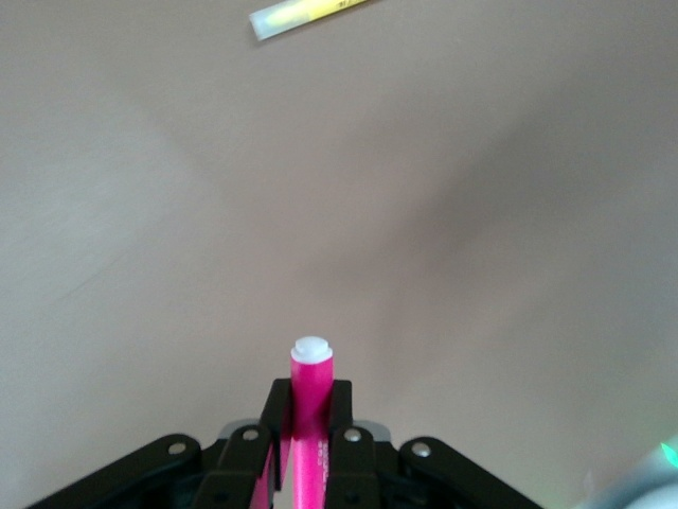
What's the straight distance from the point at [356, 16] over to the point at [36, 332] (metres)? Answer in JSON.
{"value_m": 0.325}

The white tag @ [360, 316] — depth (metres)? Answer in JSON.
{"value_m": null}

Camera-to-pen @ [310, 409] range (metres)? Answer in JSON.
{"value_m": 0.144}

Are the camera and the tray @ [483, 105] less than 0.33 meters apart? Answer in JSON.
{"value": null}

